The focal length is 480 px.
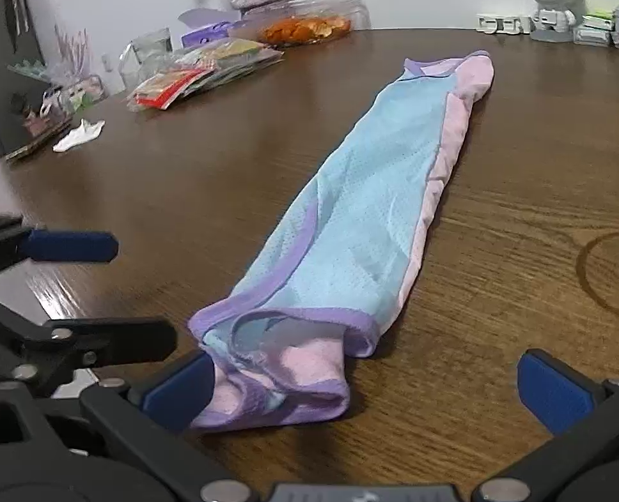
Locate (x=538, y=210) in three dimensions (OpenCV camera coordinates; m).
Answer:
(0.145, -0.026, 0.278)

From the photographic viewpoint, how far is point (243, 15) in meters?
0.964

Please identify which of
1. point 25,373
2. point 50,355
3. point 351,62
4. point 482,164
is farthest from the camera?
point 351,62

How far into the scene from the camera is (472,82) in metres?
0.481

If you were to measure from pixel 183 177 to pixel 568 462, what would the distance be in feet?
1.450

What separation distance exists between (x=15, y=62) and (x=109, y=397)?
337.1cm

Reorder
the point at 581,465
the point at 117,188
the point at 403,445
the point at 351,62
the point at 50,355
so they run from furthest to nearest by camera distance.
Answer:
the point at 351,62 → the point at 117,188 → the point at 403,445 → the point at 50,355 → the point at 581,465

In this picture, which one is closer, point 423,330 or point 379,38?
point 423,330

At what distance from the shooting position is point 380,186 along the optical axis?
0.317 meters

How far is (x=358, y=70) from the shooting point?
2.101 feet

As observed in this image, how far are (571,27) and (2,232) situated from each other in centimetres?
76.8

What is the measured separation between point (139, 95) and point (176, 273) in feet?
1.800

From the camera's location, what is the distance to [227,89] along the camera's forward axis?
0.720 m

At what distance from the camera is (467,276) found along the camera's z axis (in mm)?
247

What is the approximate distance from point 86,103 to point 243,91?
1.673 metres

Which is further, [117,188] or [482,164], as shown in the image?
[117,188]

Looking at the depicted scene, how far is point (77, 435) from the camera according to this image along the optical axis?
0.262 ft

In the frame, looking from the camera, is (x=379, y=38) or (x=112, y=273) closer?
(x=112, y=273)

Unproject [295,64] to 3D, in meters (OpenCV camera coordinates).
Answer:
(-0.030, -0.318, 0.770)

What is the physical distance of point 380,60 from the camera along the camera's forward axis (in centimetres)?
67.0

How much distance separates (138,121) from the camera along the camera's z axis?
2.311 ft

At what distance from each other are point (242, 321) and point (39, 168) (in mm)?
640

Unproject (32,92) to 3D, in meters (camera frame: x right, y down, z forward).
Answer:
(-1.765, -0.963, 2.500)
